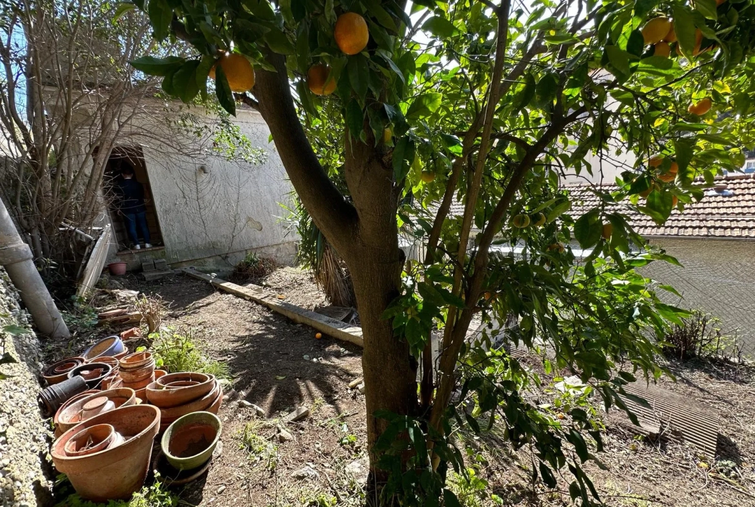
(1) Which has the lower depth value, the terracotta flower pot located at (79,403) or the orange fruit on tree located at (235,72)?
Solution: orange fruit on tree
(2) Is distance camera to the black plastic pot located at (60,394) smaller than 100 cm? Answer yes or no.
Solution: No.
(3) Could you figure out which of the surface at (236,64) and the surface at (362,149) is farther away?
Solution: surface at (362,149)
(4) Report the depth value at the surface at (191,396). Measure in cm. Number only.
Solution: 200
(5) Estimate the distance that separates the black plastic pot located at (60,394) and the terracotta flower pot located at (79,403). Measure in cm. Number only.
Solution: 20
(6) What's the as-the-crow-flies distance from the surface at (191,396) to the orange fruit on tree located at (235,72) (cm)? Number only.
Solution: 176
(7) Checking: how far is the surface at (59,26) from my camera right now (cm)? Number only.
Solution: 296
